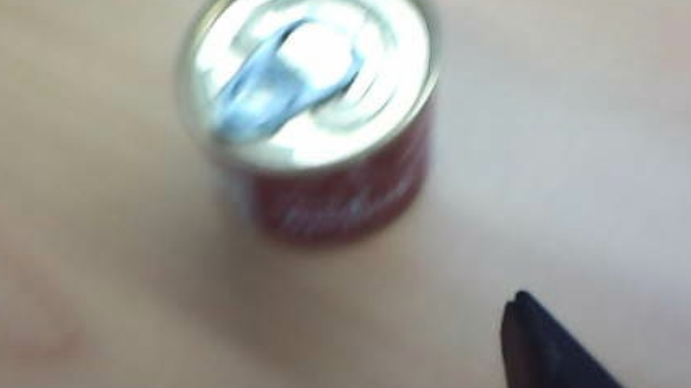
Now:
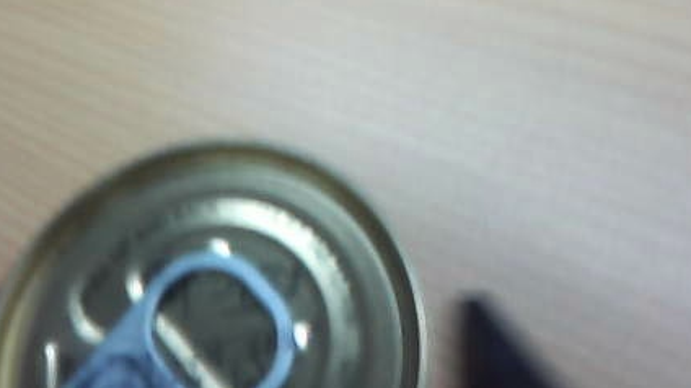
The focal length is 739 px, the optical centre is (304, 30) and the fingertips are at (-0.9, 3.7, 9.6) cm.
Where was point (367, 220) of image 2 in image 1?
[404, 0]
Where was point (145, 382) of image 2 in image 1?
[273, 76]
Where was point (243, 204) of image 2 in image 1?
out of view
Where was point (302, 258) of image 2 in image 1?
[364, 17]
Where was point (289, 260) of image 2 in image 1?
[356, 18]
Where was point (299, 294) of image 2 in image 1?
[362, 35]
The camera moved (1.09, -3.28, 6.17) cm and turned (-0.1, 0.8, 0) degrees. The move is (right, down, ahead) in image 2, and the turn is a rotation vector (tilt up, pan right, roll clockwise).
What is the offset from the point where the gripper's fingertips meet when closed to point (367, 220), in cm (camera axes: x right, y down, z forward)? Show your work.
Match in image 1: (404, 0)
Lens distortion: small
Without the rotation = (404, 0) rotated by (0.1, -0.8, 0) degrees = (394, -1)
Shift in y = -1 - 220 = -221 px
Pixels from centre = -1 - 30 = -31 px
Depth = (focal length * move down - pixels from centre * move ahead) / shift = (739 * (-3.28) - (-31) * 6.17) / (-221) = (-2423.92 - (-191.27)) / (-221) = -2232.65 / (-221) = 10.1 cm
Right of the camera = (x - centre x) * depth / focal length = (367 - 304) * 10.1 / 739 = 0.9 cm
Down from the camera = (y - centre y) * depth / focal length = (220 - 30) * 10.1 / 739 = 2.6 cm
Offset = (right, down, depth) - fingertips = (0.9, 2.6, 10.1) - (-0.9, 3.7, 9.6) = (1.8, -1.1, 0.5) cm
Would the fingertips close on that exact spot? maybe
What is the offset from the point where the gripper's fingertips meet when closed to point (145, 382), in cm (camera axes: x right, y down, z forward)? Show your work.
Match in image 1: (273, 76)
Lens distortion: small
Without the rotation = (273, 76) rotated by (0.1, -0.8, 0) degrees = (263, 75)
Shift in y = 75 - 382 = -307 px
Pixels from centre = 75 - 30 = 45 px
Depth = (focal length * move down - pixels from centre * move ahead) / shift = (739 * (-3.28) - 45 * 6.17) / (-307) = (-2423.92 - 277.65) / (-307) = -2701.57 / (-307) = 8.8 cm
Right of the camera = (x - centre x) * depth / focal length = (145 - 304) * 8.8 / 739 = -1.9 cm
Down from the camera = (y - centre y) * depth / focal length = (382 - 30) * 8.8 / 739 = 4.2 cm
Offset = (right, down, depth) - fingertips = (-1.9, 4.2, 8.8) - (-0.9, 3.7, 9.6) = (-1.0, 0.5, -0.8) cm
Would the fingertips close on that exact spot? yes
